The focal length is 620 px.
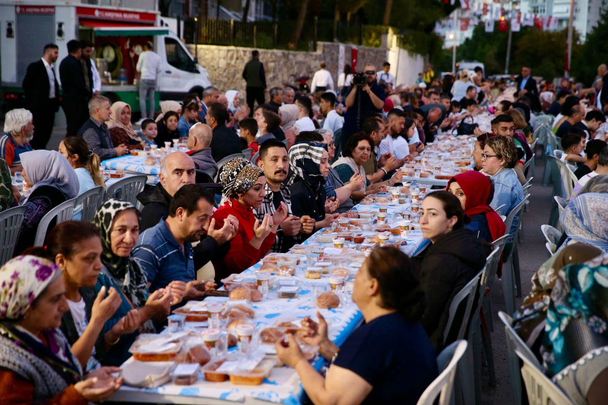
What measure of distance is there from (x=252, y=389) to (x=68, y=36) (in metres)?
15.0

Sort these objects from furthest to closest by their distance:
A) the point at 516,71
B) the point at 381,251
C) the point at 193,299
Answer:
1. the point at 516,71
2. the point at 193,299
3. the point at 381,251

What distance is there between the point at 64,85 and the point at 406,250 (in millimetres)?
7951

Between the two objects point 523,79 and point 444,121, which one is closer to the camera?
point 444,121

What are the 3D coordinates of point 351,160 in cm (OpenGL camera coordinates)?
(52, 47, -683)

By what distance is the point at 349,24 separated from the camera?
102ft

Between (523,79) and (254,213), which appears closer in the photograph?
(254,213)

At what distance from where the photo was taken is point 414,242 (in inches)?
183

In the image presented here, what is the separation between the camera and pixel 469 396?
3.46 metres

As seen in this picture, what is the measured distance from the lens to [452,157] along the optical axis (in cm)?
907

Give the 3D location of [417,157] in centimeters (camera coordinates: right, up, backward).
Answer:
(172, 69, -937)

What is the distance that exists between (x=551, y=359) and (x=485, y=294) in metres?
1.56

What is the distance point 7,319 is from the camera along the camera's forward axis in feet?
7.18

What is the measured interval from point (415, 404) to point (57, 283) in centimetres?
144

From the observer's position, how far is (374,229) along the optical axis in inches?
196

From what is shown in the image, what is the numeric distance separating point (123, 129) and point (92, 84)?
2.65 meters

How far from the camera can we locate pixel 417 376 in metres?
2.40

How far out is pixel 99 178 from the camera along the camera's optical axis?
595 centimetres

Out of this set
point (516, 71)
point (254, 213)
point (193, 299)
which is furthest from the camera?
point (516, 71)

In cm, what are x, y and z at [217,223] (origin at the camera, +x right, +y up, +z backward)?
(-62, -15, -444)

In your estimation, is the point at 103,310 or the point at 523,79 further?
the point at 523,79

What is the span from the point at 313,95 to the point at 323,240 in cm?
1112

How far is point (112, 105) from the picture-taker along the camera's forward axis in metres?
9.61
